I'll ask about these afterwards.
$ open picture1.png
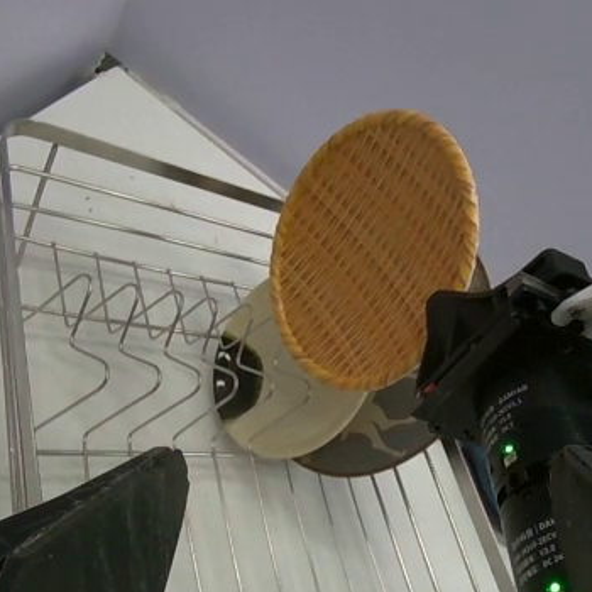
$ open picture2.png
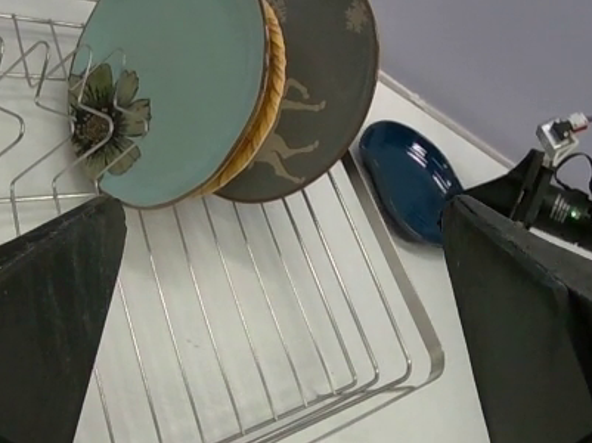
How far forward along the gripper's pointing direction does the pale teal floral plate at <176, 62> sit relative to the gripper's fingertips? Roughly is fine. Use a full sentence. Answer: The forward offset of the pale teal floral plate at <176, 62> from the gripper's fingertips along the tool axis is 23cm.
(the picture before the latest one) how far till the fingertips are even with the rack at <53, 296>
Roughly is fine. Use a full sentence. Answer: Moving straight along its axis, the tool tip reaches the level of the rack at <53, 296> after 26cm.
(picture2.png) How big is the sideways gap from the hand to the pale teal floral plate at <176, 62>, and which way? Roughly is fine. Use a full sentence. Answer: Laterally, the pale teal floral plate at <176, 62> lies away from the gripper tips by 9cm to the left.
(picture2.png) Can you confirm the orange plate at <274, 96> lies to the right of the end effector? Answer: no
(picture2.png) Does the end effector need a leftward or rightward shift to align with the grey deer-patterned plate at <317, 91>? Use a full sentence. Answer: To center on the grey deer-patterned plate at <317, 91>, the arm must translate right.
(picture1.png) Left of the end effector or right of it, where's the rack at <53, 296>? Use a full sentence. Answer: Aligning the TCP with the rack at <53, 296> requires a shift to the left.
